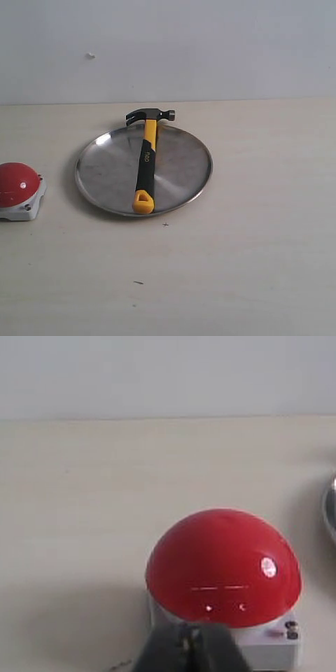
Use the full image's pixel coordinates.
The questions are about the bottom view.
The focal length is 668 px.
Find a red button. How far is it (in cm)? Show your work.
Location: (223, 566)
Edges: (154, 547), (293, 610)
Span in the image = √((293 − 154)² + (610 − 547)²) = 153 px
Physical span ≈ 8.2 cm
Distance = focal length × physical span ÷ span in the image = 668 × 8.2 ÷ 153 = 35.8 cm
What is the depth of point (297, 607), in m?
0.428
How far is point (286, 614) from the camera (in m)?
0.380
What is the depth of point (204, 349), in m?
0.656
